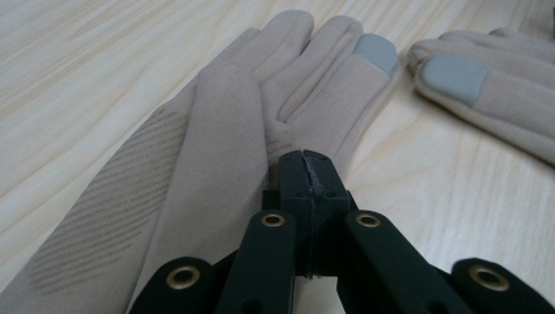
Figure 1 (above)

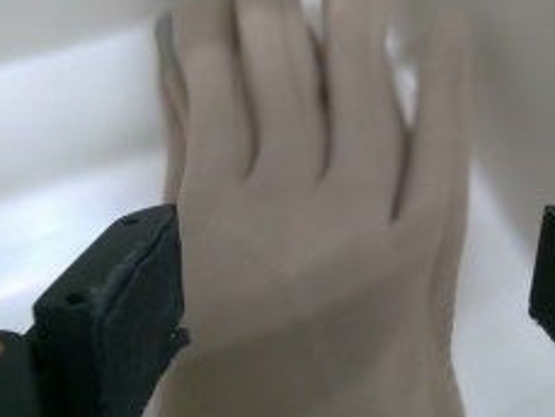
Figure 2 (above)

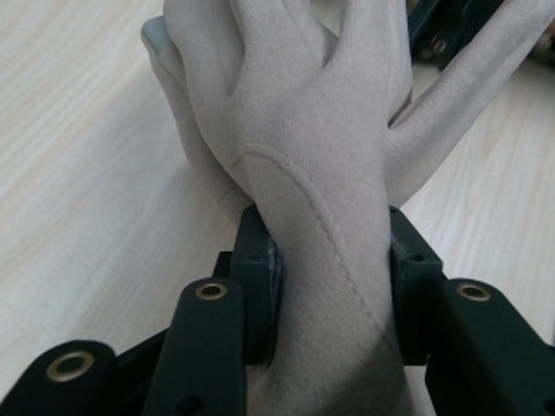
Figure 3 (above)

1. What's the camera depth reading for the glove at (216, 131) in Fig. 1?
About 106 mm
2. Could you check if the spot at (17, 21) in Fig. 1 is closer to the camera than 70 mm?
No
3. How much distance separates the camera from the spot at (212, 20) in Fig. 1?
About 164 mm
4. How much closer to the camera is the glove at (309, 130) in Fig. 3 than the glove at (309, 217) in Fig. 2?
85 mm
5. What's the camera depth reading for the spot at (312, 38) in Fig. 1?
About 164 mm
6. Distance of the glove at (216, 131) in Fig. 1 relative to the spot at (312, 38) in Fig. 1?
About 93 mm
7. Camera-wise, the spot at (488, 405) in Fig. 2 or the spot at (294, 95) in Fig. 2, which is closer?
The spot at (488, 405) in Fig. 2
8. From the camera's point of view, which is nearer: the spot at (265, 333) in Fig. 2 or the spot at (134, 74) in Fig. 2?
The spot at (265, 333) in Fig. 2
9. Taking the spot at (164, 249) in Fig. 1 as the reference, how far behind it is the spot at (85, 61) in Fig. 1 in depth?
About 58 mm
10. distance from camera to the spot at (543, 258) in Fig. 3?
About 225 mm
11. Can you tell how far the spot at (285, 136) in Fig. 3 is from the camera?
About 90 mm
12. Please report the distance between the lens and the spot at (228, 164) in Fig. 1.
About 100 mm
